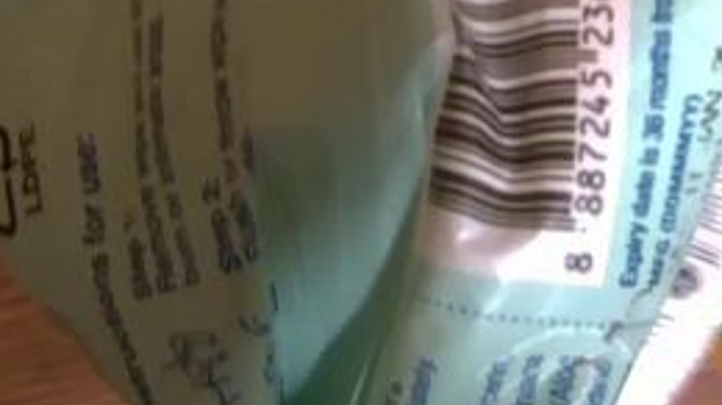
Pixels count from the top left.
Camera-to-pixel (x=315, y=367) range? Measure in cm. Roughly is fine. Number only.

7

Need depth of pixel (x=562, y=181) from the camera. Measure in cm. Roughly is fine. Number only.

6

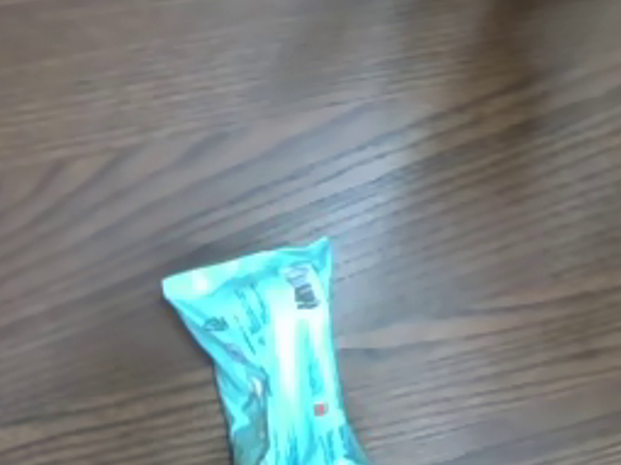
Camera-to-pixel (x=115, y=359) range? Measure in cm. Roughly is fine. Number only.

41

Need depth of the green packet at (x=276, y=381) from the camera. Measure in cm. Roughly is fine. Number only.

38

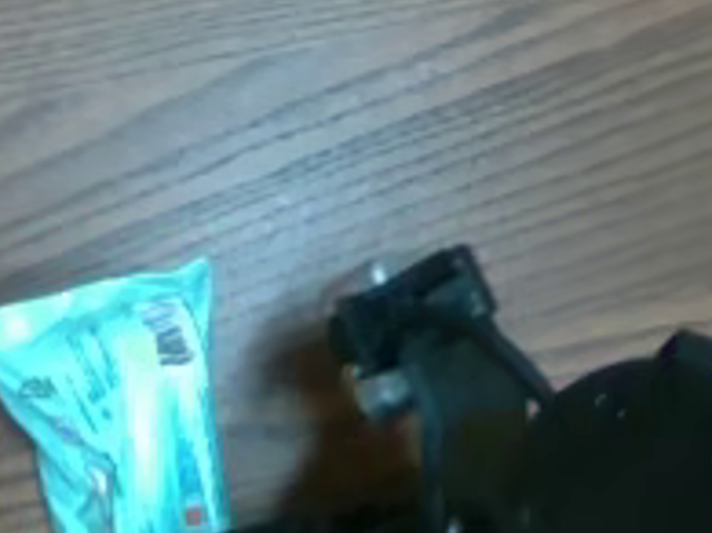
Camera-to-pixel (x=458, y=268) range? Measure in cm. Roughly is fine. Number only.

33

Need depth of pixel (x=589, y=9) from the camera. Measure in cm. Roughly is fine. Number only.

46

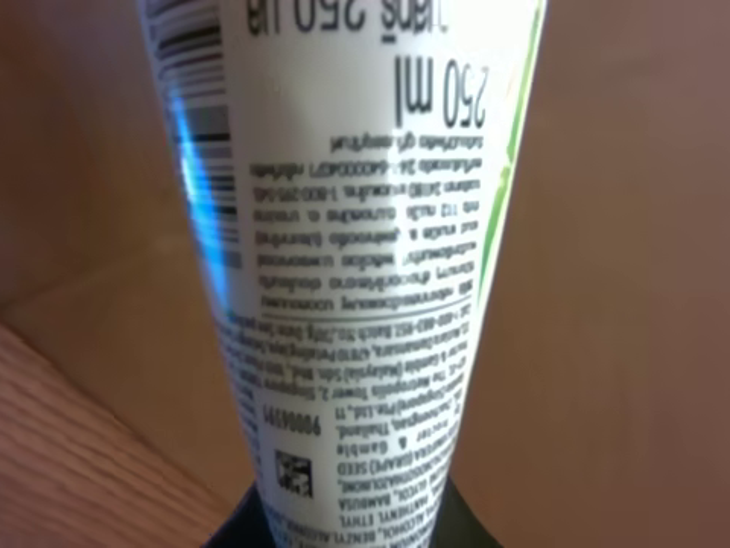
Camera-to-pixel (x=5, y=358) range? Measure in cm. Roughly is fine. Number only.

26

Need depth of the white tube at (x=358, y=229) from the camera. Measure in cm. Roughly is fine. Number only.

5

